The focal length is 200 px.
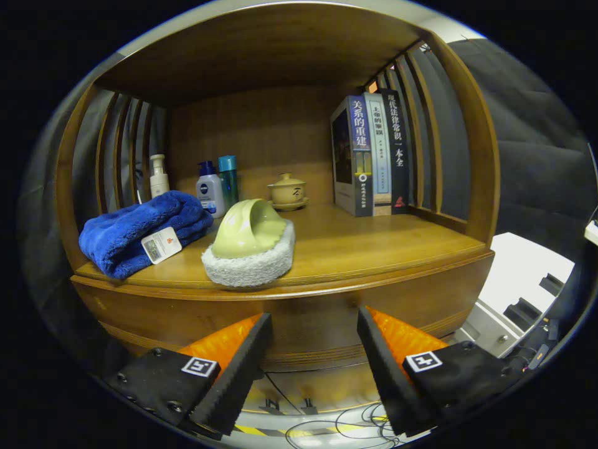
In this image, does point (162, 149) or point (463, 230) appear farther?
point (162, 149)

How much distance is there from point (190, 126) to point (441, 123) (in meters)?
0.570

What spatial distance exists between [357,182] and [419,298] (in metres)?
0.232

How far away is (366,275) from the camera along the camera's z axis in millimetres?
155

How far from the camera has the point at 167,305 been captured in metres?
0.143

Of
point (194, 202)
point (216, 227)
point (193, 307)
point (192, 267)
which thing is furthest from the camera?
point (216, 227)

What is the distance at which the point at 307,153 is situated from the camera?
1.574ft

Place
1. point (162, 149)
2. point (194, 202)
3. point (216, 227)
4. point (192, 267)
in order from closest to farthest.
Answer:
point (192, 267) → point (194, 202) → point (216, 227) → point (162, 149)

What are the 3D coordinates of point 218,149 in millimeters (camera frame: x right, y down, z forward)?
(-209, -220, 464)

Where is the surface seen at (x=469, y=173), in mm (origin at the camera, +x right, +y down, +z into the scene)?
(201, -73, 171)

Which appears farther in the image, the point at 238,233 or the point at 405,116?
the point at 405,116

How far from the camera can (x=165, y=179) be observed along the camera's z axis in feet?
1.291

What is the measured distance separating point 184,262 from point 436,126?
1.295ft

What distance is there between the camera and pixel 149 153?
1.186ft

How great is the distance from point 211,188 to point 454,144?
45.8 cm

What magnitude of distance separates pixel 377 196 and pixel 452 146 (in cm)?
16.3

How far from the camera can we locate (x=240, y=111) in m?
0.439

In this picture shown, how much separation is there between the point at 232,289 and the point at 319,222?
7.94 inches

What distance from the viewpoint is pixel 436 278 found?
14.9 centimetres

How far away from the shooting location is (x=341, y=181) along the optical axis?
16.27 inches

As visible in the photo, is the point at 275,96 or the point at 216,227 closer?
the point at 216,227

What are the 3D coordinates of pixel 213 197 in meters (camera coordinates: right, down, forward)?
(-0.188, -0.069, 0.417)

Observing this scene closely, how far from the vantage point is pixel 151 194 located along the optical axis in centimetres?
38.3
